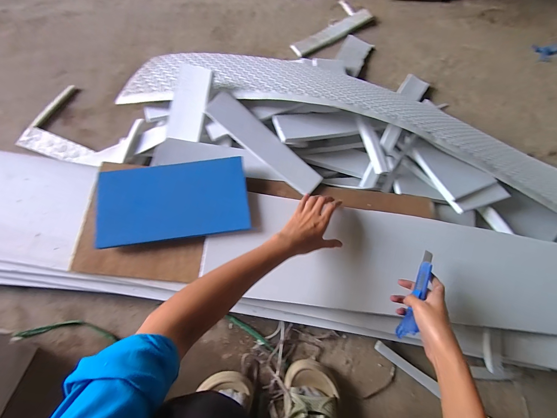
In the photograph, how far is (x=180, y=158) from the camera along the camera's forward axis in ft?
1.788

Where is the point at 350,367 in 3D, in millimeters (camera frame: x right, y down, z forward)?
(147, 324, 534)

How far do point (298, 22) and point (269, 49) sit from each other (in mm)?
146

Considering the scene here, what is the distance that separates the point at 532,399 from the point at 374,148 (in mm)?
609

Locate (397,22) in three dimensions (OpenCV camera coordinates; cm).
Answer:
(38.2, -60.0, 84.0)

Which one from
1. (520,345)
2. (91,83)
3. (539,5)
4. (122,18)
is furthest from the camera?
(539,5)

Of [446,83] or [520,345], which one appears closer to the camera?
[520,345]

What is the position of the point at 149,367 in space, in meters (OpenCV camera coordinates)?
(-0.110, 0.134, 0.222)

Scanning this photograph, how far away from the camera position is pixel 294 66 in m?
0.649

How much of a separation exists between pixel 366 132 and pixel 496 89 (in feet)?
1.753

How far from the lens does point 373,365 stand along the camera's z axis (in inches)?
21.22

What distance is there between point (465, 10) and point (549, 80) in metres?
0.344

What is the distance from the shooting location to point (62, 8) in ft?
2.701

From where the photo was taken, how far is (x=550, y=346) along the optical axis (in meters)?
0.499

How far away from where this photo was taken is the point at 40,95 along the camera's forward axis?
709 mm

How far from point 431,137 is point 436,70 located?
396 millimetres

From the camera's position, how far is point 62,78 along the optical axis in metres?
0.725

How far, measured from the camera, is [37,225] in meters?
0.526

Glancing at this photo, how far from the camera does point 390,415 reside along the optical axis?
516 millimetres

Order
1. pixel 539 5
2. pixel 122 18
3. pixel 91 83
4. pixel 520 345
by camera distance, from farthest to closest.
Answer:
pixel 539 5 > pixel 122 18 > pixel 91 83 > pixel 520 345

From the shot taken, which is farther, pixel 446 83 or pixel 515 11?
pixel 515 11

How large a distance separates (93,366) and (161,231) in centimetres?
30.5
